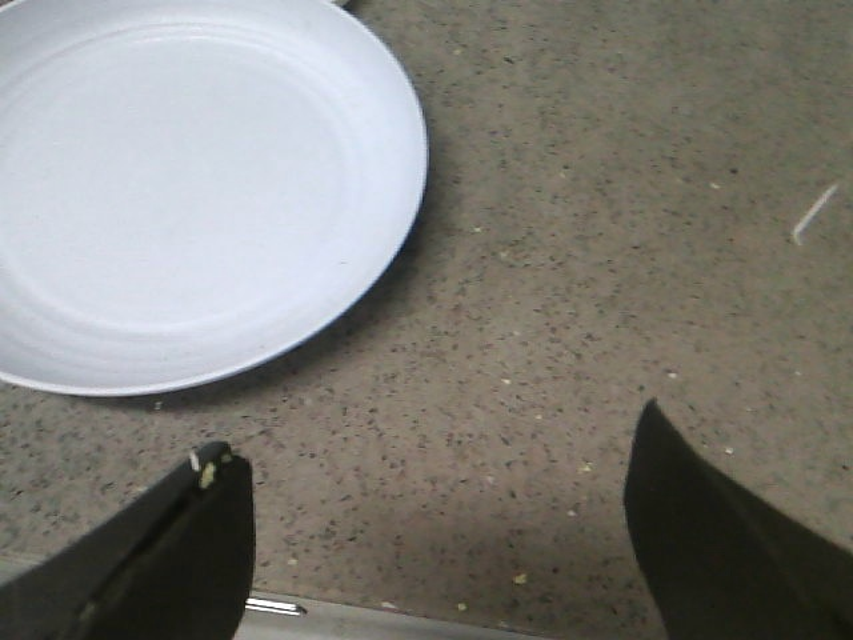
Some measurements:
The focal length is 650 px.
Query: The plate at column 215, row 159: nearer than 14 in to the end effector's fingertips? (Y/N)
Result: Y
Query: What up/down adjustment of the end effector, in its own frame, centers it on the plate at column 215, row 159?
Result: up: 1.0 in
